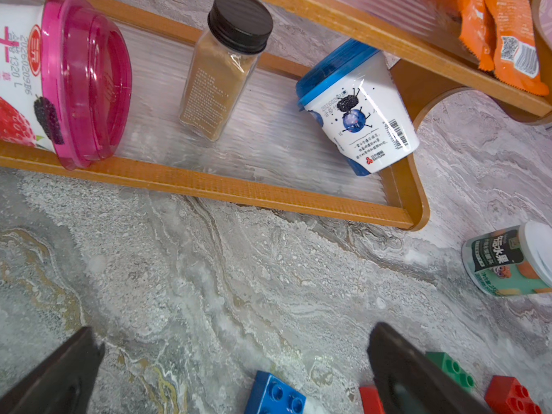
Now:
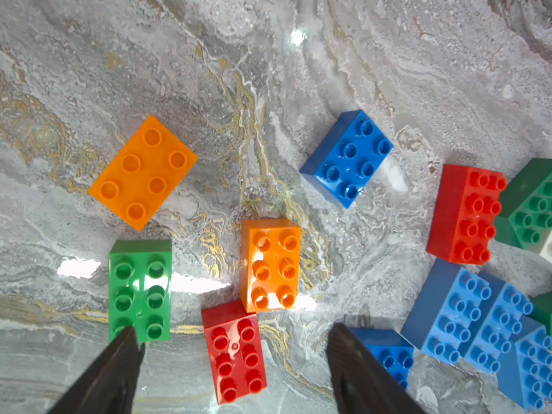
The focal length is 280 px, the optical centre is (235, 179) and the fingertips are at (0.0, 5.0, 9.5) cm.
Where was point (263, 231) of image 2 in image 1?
out of view
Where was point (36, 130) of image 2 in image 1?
out of view
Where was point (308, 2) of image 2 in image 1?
[210, 286]
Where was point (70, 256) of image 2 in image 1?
out of view
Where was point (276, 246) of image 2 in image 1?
out of view
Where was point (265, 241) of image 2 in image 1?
out of view
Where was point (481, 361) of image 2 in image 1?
out of view
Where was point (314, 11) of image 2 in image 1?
[216, 291]
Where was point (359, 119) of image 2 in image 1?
[270, 383]
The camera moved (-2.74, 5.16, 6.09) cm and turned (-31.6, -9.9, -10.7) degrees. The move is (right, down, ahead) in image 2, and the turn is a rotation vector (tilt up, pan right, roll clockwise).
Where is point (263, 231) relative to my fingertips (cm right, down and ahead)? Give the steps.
Match in image 1: out of view, so can't triangulate
Depth ~ 16.0 cm
Right of the camera ~ 1.6 cm
Down from the camera ~ 2.8 cm
From the fingertips = (right, down, depth) - fingertips = (1.6, 2.8, 16.0) - (0.0, 5.0, 9.5) = (1.6, -2.2, 6.5) cm
Would closing now pinch that exact spot? no
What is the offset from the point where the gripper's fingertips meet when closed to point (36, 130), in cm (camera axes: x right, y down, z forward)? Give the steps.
Match in image 1: out of view, so can't triangulate
Depth ~ 14.6 cm
Right of the camera ~ -10.4 cm
Down from the camera ~ -2.4 cm
From the fingertips = (right, down, depth) - fingertips = (-10.4, -2.4, 14.6) - (0.0, 5.0, 9.5) = (-10.4, -7.4, 5.1) cm
Would closing now pinch that exact spot? no
